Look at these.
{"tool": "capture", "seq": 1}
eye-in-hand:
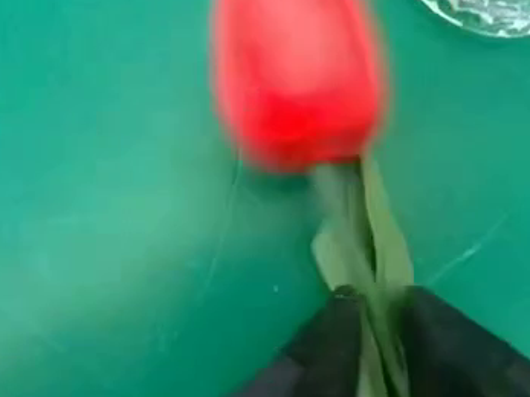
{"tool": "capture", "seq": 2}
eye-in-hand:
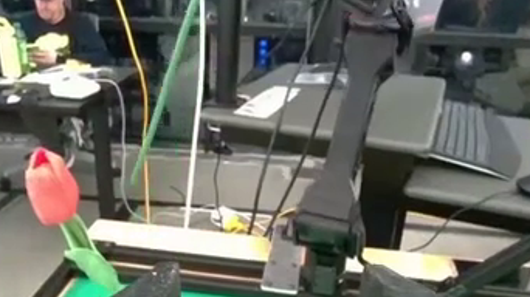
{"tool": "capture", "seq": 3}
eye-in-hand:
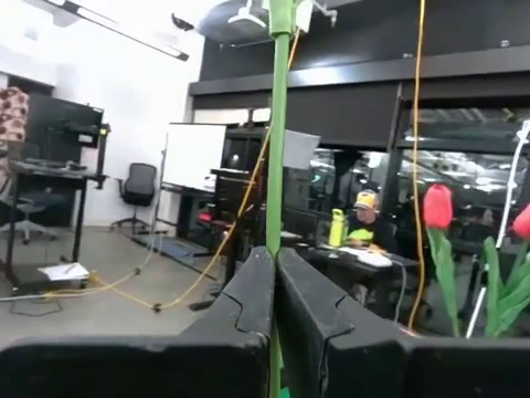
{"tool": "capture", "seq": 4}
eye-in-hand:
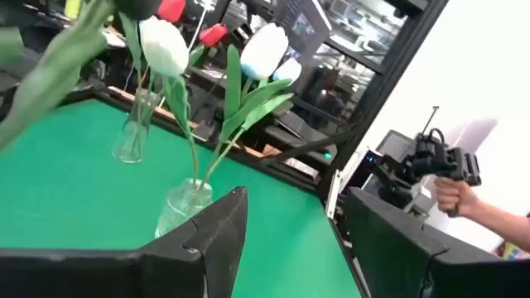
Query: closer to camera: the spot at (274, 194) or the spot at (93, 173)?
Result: the spot at (93, 173)
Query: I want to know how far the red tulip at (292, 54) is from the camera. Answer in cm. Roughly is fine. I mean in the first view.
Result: 11 centimeters
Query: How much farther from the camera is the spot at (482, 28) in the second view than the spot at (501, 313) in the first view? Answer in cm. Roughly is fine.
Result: 333 centimeters
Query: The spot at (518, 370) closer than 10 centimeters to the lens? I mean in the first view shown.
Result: yes
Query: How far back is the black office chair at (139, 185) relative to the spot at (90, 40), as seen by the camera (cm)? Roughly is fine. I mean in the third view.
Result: 70 centimeters
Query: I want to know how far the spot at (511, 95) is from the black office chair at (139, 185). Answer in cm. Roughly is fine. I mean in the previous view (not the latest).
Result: 428 centimeters
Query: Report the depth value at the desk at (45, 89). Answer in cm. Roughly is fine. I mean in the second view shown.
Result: 199 centimeters
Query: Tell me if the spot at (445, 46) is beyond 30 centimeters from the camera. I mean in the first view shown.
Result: no
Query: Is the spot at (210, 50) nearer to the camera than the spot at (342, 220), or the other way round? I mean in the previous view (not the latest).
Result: the spot at (342, 220)
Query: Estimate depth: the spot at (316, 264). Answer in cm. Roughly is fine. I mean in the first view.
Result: 12 centimeters
